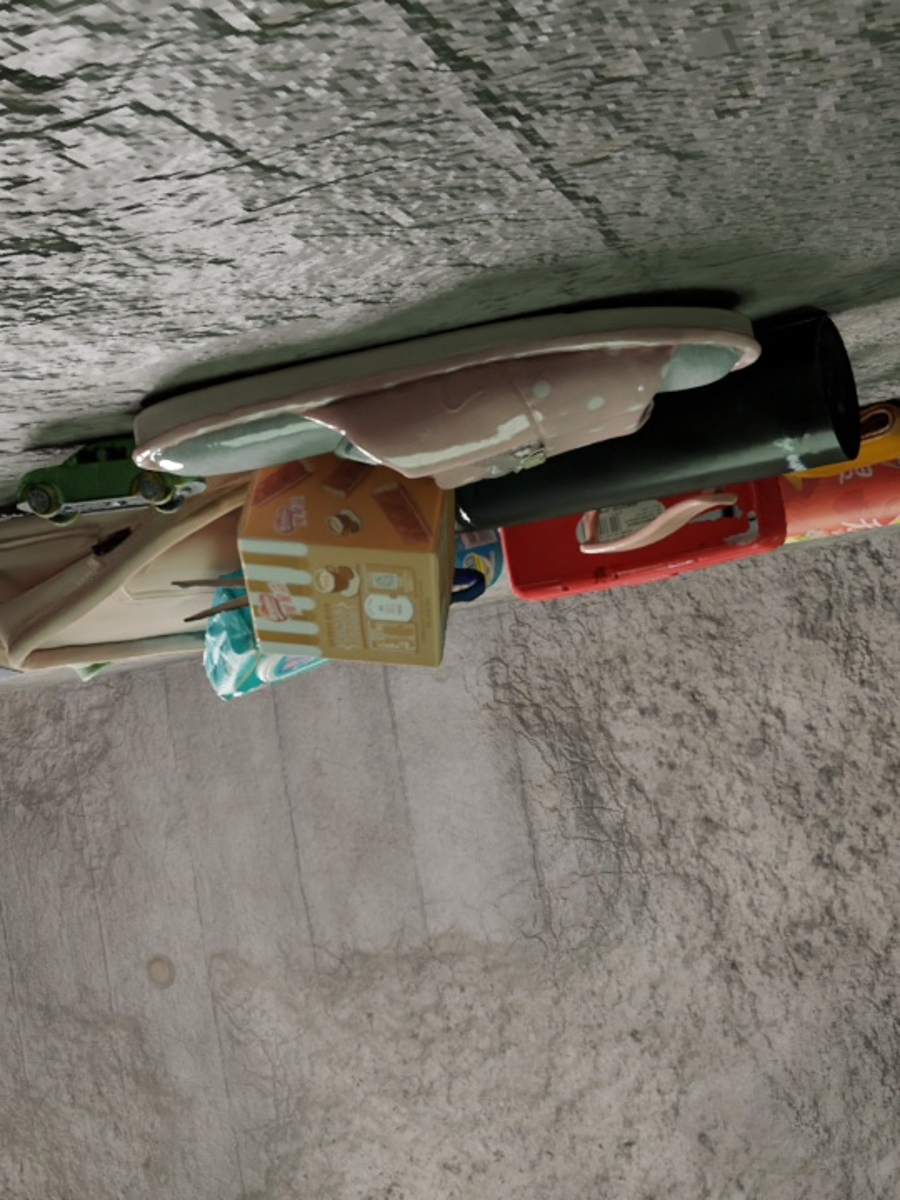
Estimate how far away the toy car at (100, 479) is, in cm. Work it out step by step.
Edge pixels: (16, 500), (205, 481)
True span ≈ 9.1 cm
Span in pixels = √((205 − 16)² + (500 − 481)²) = 190 px
Focal length ≈ 1530 px
Depth = focal length × true span ÷ span in pixels = 1530 × 9.1 ÷ 190 = 73.3 cm
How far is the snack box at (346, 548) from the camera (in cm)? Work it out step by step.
Edge pixels: (240, 560), (454, 560)
True span ≈ 10.6 cm
Span in pixels = 454 − 240 = 214 px
Depth = focal length × true span ÷ span in pixels = 1530 × 10.6 ÷ 214 = 75.8 cm
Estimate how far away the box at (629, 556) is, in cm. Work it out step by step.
Edge pixels: (506, 568), (786, 514)
True span ≈ 19.8 cm
Span in pixels = √((786 − 506)² + (568 − 514)²) = 285 px
Depth = focal length × true span ÷ span in pixels = 1530 × 19.8 ÷ 285 = 106.3 cm
